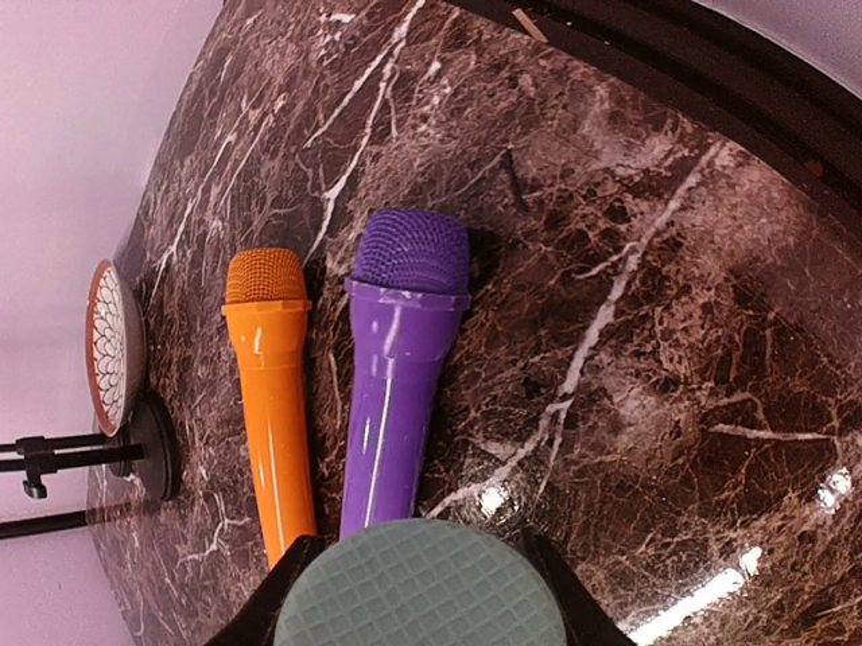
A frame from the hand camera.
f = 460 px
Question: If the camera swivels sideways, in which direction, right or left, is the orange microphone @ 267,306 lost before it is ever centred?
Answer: Right.

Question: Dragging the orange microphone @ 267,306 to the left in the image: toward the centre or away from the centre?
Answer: Away from the centre.

